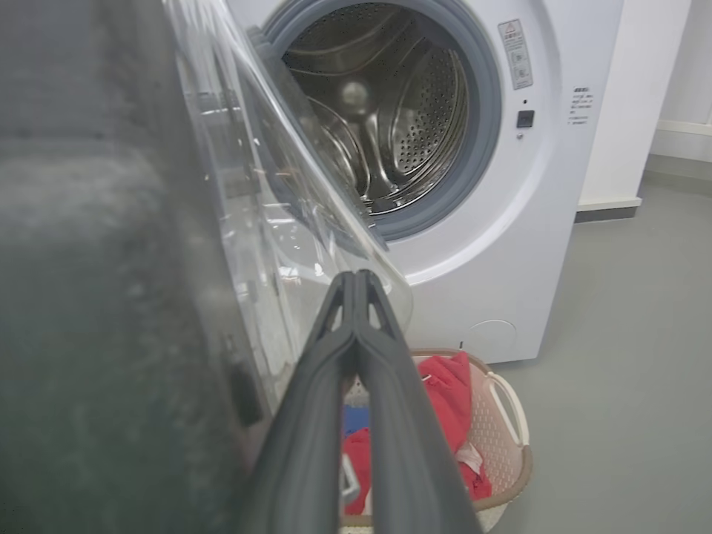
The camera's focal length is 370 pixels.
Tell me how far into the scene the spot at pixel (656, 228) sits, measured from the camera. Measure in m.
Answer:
approx. 1.141 m
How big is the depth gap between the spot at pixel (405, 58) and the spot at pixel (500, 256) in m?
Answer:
approx. 0.193 m
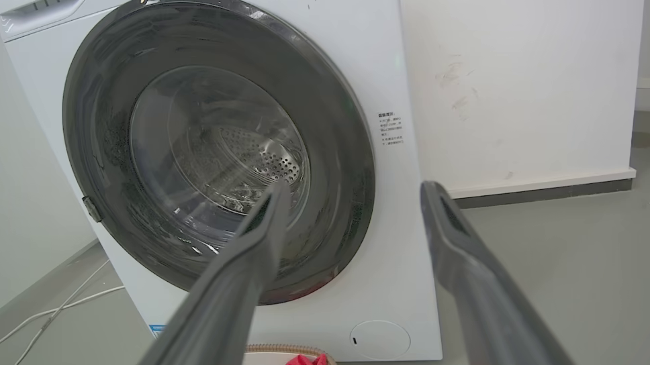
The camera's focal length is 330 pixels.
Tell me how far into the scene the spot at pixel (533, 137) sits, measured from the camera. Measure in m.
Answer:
approx. 0.968 m
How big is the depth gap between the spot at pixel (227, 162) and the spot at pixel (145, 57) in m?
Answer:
approx. 0.124 m
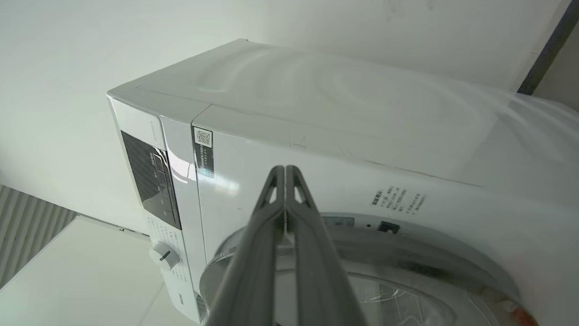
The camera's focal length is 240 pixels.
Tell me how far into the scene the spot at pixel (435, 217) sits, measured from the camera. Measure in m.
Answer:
approx. 0.250 m
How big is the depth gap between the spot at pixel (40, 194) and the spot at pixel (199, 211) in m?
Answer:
approx. 1.294 m
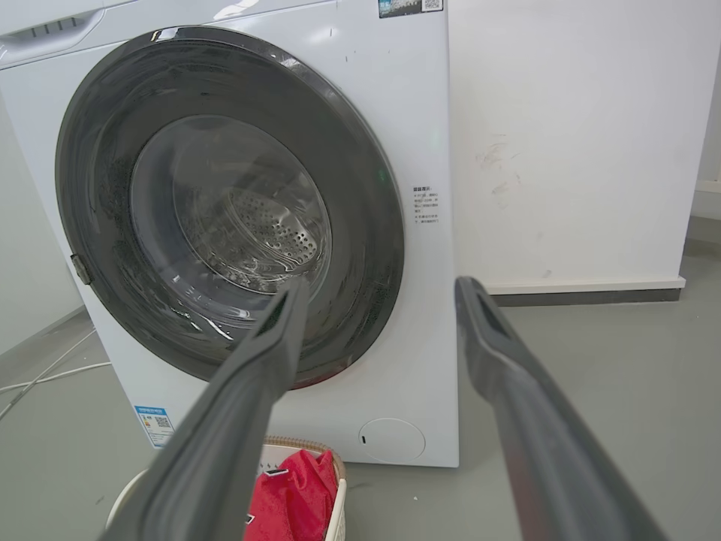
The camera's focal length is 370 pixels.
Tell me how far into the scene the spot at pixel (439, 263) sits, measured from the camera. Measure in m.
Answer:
approx. 0.478 m
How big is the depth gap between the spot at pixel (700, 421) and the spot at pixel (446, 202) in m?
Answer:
approx. 0.218 m
